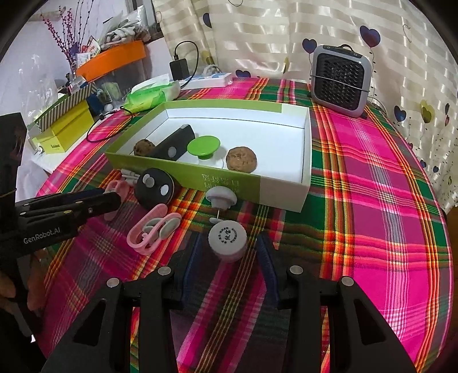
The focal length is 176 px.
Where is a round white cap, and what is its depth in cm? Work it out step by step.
Pixel: (227, 237)
Edges: (227, 220), (227, 260)
Span in the image = 260 - 220 = 40 px
Actual span ≈ 2.9 cm
Depth = focal length · actual span / span in the image = 176 · 2.9 / 40 = 12.8 cm
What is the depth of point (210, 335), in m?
0.090
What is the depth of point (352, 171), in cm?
16.9
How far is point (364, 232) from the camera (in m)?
0.121
